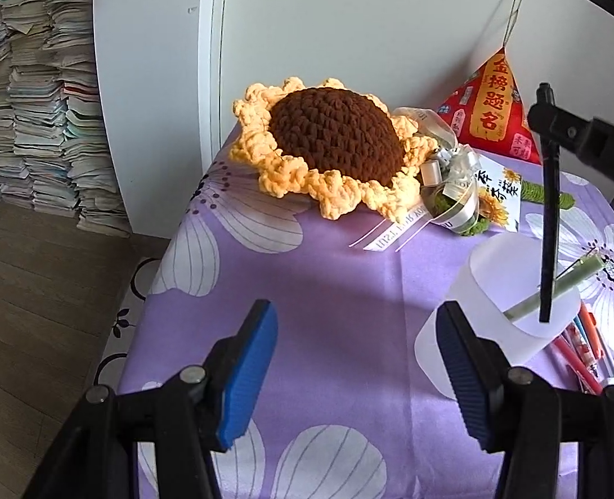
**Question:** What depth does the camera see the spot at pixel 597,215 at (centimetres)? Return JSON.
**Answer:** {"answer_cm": 37}

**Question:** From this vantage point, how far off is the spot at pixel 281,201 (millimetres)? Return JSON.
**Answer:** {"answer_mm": 319}

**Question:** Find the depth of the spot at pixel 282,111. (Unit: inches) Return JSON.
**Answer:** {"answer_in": 12}

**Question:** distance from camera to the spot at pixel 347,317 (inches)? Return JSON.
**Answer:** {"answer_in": 10}

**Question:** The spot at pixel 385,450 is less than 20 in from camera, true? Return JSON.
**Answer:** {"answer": true}

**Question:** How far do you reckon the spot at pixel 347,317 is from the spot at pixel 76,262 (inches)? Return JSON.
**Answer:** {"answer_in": 37}

